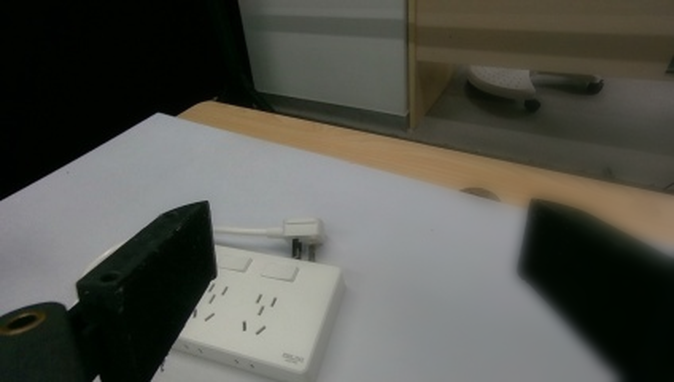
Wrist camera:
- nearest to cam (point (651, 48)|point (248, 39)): Point (651, 48).
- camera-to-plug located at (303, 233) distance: 30.3 cm.
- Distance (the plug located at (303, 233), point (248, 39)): 169.0 cm.
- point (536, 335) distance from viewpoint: 24.0 cm.
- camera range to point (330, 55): 156.9 cm.
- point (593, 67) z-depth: 112.7 cm.
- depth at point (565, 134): 142.3 cm.
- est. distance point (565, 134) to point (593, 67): 35.7 cm.
